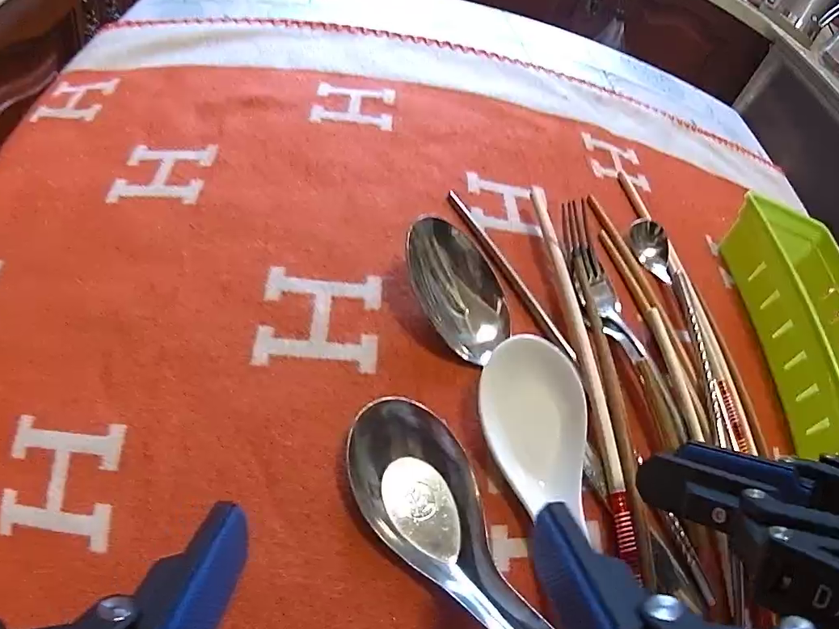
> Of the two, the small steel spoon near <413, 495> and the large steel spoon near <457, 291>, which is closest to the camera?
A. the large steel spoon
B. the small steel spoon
B
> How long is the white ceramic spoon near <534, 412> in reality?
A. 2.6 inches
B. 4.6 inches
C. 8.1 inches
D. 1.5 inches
A
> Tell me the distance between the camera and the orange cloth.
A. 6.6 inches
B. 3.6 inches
A
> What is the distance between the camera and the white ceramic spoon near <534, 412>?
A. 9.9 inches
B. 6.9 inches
B
